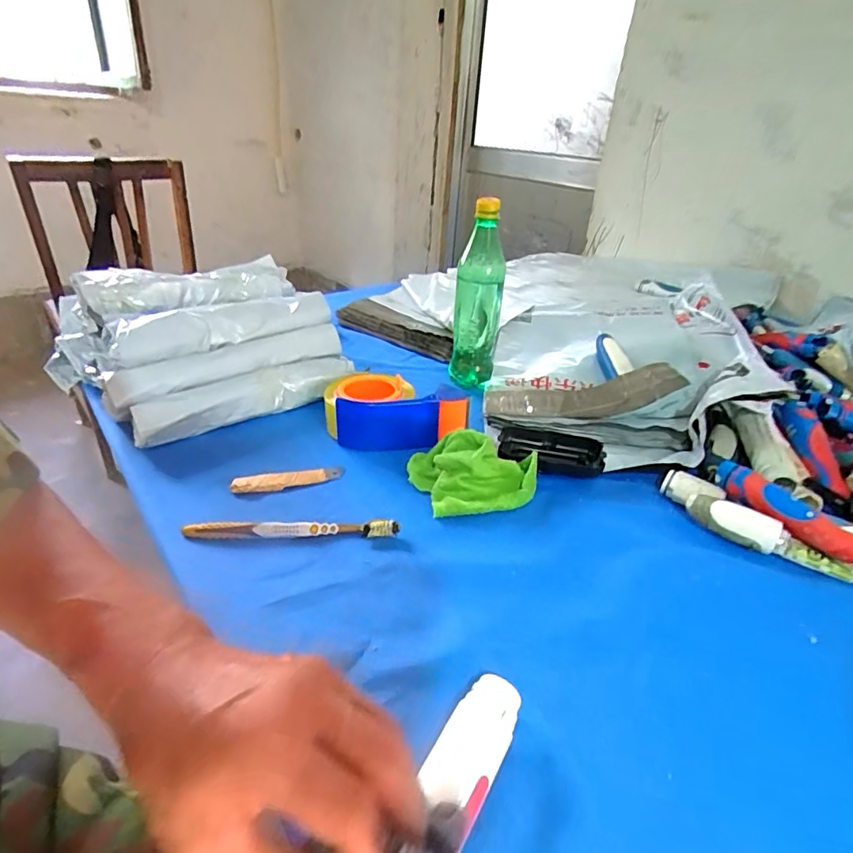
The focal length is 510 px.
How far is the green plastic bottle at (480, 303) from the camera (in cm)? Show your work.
Edges: (490, 196), (468, 388)
True size across the line of sight ≈ 25.8 cm
Size in the image = √((490 − 468)² + (388 − 196)²) = 193 px
Distance = focal length × true size ÷ size in the image = 510 × 25.8 ÷ 193 = 68.2 cm
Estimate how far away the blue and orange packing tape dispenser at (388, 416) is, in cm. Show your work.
Edges: (324, 409), (468, 417)
True size across the line of sight ≈ 16.5 cm
Size in the image = √((468 − 324)² + (417 − 409)²) = 144 px
Distance = focal length × true size ÷ size in the image = 510 × 16.5 ÷ 144 = 58.4 cm
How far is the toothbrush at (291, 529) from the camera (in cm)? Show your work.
Edges: (181, 532), (400, 529)
True size across the line of sight ≈ 19.3 cm
Size in the image = √((400 − 181)² + (532 − 529)²) = 219 px
Distance = focal length × true size ÷ size in the image = 510 × 19.3 ÷ 219 = 44.9 cm
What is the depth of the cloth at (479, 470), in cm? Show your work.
Edges: (407, 479), (537, 465)
True size across the line of sight ≈ 13.1 cm
Size in the image = √((537 − 407)² + (479 − 465)²) = 131 px
Distance = focal length × true size ÷ size in the image = 510 × 13.1 ÷ 131 = 51.0 cm
